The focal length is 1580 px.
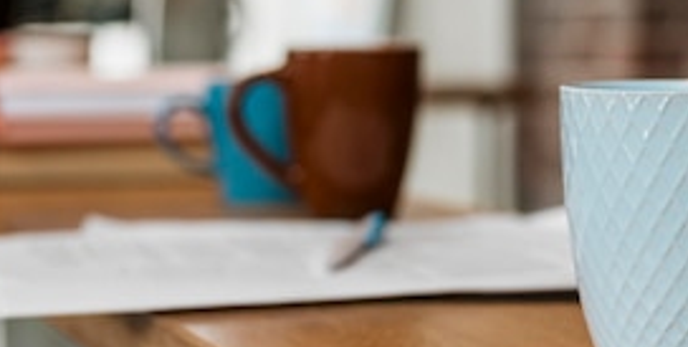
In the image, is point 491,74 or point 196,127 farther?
point 491,74

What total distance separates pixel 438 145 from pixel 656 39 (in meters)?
0.79

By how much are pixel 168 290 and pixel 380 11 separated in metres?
3.10

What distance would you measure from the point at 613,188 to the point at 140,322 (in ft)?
0.76

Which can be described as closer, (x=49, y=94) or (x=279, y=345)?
(x=279, y=345)

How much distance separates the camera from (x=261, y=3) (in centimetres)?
456

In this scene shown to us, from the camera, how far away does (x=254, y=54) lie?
15.3ft

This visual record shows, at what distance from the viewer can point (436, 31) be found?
3682 mm

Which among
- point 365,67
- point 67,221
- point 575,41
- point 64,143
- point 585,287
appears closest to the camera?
point 585,287

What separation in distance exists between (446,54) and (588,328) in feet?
10.0

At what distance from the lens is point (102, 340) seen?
719mm

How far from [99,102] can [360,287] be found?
2.58 ft

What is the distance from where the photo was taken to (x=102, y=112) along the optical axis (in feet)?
4.78

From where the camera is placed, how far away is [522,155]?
11.0ft

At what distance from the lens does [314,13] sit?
4.09 metres

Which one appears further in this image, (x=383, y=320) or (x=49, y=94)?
(x=49, y=94)

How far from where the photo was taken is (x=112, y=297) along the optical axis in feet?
2.30

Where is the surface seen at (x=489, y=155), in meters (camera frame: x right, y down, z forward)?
(0.31, -0.04, 3.40)

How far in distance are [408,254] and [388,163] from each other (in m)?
0.13

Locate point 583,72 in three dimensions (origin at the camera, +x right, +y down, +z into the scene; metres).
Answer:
(0.47, -0.20, 3.14)

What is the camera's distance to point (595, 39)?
122 inches

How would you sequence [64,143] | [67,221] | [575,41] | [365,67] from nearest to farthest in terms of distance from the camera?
1. [365,67]
2. [67,221]
3. [64,143]
4. [575,41]

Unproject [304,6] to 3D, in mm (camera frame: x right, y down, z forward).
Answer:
(-104, -441, 4167)
